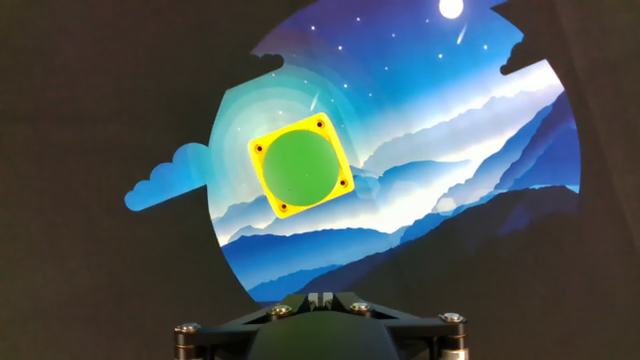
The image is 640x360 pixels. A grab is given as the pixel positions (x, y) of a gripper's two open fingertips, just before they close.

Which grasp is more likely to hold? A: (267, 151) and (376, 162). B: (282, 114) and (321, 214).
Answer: B

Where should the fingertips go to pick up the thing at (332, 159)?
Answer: [[251, 185], [354, 145]]

